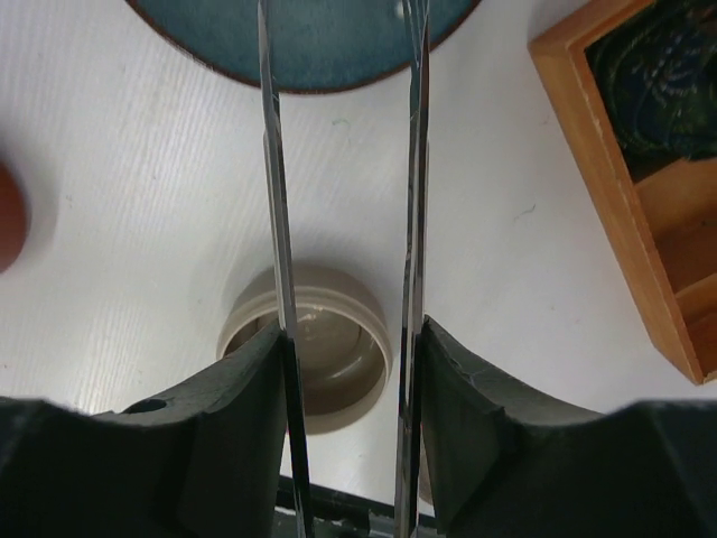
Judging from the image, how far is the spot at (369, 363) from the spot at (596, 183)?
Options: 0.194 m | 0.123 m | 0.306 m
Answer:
0.194 m
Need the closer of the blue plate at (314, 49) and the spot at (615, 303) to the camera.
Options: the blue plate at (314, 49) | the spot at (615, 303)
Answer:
the blue plate at (314, 49)
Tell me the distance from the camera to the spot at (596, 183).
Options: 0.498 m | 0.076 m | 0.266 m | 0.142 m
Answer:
0.266 m
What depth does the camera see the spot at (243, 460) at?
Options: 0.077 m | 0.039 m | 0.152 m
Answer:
0.077 m
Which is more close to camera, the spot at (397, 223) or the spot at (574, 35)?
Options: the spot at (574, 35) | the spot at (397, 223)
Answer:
the spot at (574, 35)
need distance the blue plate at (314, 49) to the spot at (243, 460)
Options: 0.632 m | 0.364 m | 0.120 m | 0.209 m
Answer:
0.209 m
